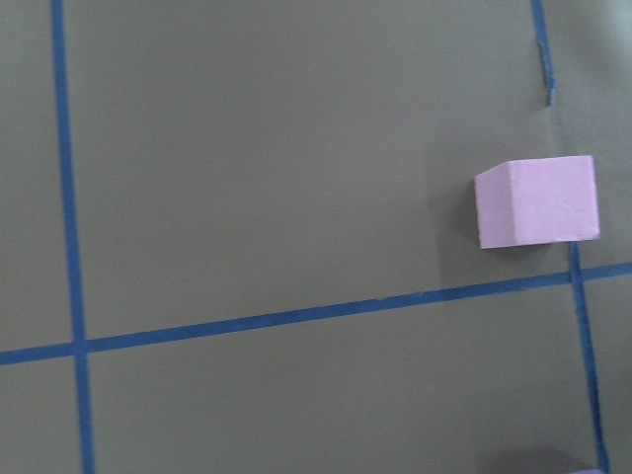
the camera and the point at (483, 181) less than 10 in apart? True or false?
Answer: False.
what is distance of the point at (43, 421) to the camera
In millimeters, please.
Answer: 348 mm.
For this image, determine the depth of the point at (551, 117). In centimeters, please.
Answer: 39.0 cm.
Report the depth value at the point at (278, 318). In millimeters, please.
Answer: 365 mm.
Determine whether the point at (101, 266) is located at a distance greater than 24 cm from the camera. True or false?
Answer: True.
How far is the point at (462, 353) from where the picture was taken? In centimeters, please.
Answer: 37.3 cm.
